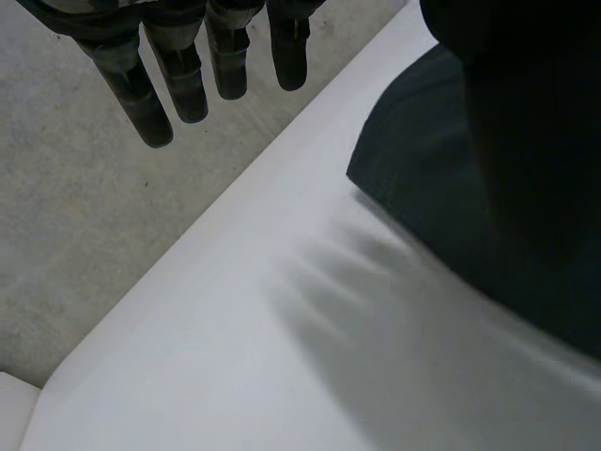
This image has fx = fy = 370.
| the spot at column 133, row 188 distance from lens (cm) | 56.5 |
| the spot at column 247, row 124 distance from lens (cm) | 59.2 |
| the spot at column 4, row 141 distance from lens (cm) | 51.3 |
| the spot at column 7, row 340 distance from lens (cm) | 55.5 |
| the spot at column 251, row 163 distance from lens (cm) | 60.2 |
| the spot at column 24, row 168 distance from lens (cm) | 52.5 |
